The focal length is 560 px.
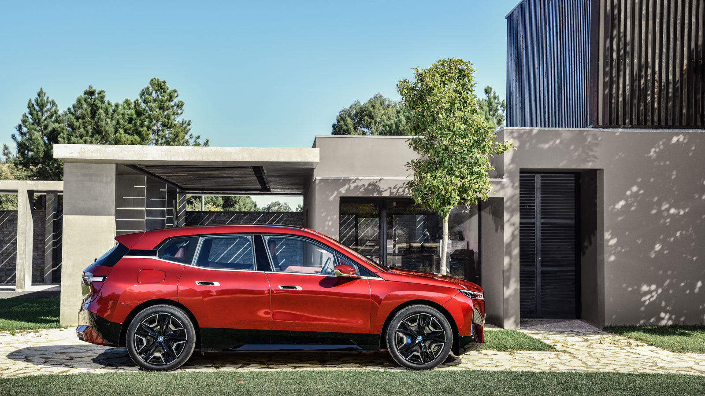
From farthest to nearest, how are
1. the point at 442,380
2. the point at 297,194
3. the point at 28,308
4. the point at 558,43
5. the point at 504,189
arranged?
the point at 297,194 → the point at 558,43 → the point at 28,308 → the point at 504,189 → the point at 442,380

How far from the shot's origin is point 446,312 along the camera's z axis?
637 centimetres

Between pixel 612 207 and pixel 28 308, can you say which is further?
pixel 28 308

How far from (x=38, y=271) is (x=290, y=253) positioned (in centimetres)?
1728

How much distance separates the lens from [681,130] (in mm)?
10148

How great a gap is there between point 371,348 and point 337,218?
4.12 metres

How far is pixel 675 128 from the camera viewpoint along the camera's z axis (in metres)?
11.0

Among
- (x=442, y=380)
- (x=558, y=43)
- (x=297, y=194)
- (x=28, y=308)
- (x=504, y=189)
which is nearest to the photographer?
(x=442, y=380)

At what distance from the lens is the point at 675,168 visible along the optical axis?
10.1 metres

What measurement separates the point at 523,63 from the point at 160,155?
13602 mm

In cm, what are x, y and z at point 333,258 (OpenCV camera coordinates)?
(-22, 70, 646)

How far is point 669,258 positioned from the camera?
9.98 m

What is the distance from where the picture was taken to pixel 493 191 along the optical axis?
32.2 ft

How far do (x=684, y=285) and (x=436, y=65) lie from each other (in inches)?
234

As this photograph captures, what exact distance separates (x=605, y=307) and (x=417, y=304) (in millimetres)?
5225

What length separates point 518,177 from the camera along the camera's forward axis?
9875 mm

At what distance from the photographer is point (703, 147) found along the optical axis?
10.1m

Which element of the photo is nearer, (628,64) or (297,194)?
(628,64)

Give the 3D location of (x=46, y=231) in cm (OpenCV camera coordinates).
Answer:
(-1090, 119, 2000)

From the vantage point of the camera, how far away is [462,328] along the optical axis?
633 centimetres

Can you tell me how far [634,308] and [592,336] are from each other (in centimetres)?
148

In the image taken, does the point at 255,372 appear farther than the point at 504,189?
No

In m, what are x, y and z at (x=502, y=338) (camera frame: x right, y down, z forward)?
(2.24, 2.10, 8.38)
